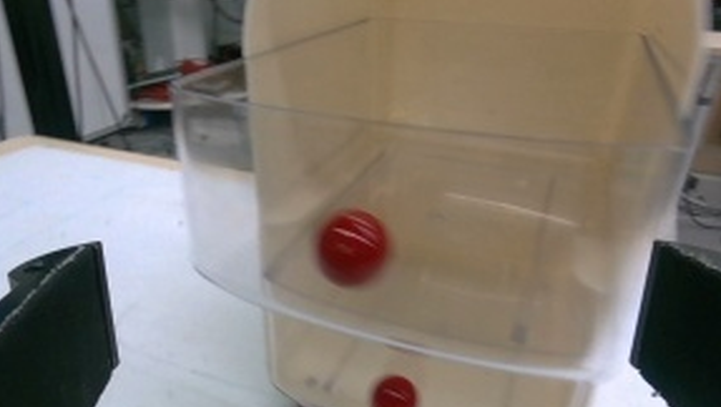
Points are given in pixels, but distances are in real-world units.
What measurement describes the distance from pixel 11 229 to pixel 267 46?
0.315m

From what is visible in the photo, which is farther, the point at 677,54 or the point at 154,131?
the point at 154,131

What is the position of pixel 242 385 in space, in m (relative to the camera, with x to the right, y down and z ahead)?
(-0.058, 0.089, 0.257)

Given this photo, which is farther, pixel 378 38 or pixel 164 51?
pixel 164 51

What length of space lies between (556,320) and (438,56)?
211 mm

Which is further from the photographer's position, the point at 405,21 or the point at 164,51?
the point at 164,51

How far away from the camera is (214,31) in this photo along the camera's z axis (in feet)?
9.887

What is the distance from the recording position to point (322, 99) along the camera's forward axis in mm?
236

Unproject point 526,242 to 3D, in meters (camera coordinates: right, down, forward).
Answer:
(0.037, 0.009, 0.126)

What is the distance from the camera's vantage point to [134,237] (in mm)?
389

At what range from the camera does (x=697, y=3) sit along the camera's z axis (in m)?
0.137

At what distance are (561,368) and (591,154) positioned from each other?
5.1 cm

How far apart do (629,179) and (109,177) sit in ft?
1.561

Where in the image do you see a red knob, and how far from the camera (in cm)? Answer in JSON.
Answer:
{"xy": [352, 247], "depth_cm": 11.8}

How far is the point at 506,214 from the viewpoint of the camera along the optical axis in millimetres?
125

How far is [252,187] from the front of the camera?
0.452 feet

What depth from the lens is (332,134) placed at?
0.128 meters

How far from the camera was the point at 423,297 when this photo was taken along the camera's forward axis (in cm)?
13.1
